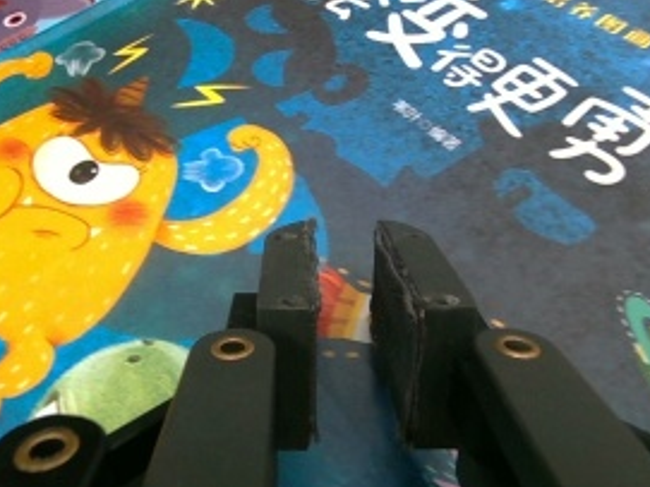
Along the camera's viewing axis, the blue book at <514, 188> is 12.8 centimeters out.
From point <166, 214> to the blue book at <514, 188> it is 8.6 centimeters.
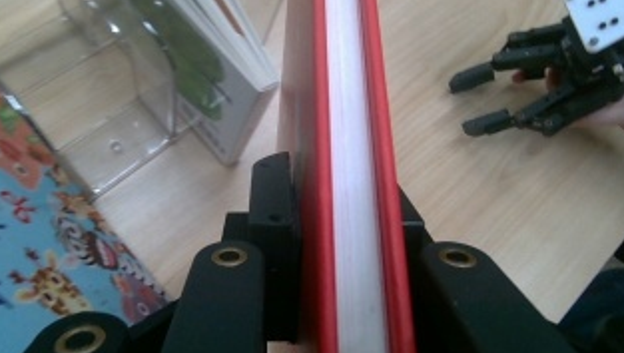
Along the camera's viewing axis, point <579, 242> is 44.4 centimeters out.
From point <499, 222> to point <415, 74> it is 16.2 centimeters.
